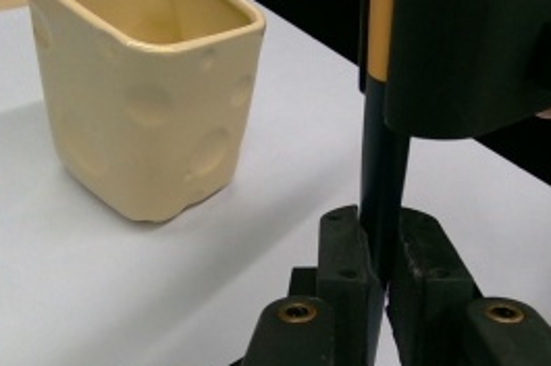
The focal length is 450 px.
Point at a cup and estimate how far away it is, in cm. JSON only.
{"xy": [150, 57], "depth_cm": 17.6}
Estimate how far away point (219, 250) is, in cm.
25.9
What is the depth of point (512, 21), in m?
0.064
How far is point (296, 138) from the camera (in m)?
0.349
